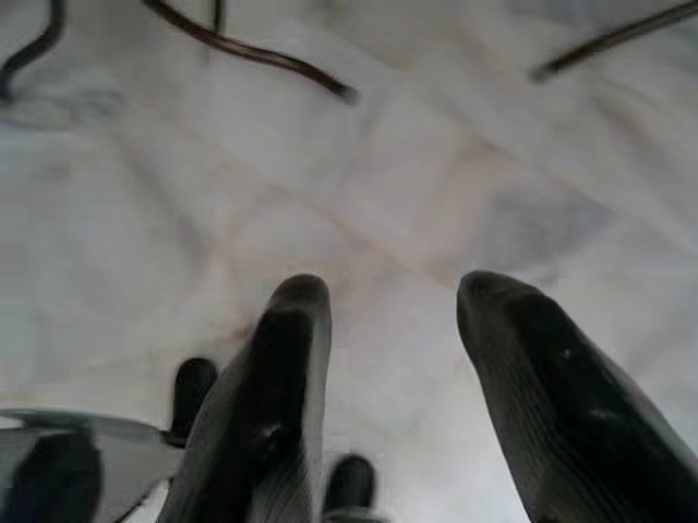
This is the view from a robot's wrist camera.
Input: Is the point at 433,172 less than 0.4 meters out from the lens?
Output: No
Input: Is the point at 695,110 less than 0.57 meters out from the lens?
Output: No
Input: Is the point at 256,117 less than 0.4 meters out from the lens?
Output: No
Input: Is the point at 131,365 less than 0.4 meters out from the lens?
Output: No
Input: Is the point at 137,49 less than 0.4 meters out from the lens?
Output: No
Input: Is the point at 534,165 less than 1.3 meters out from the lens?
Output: Yes
